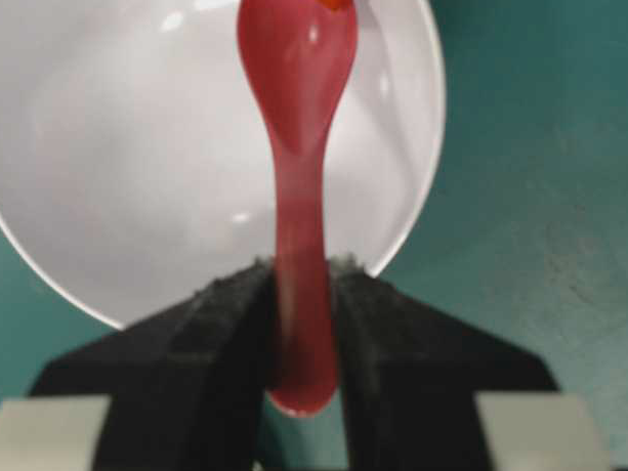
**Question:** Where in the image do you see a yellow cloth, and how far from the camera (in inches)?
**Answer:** I don't see a yellow cloth.

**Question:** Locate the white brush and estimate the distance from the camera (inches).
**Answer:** I'd need a view that shows the white brush, and this one doesn't.

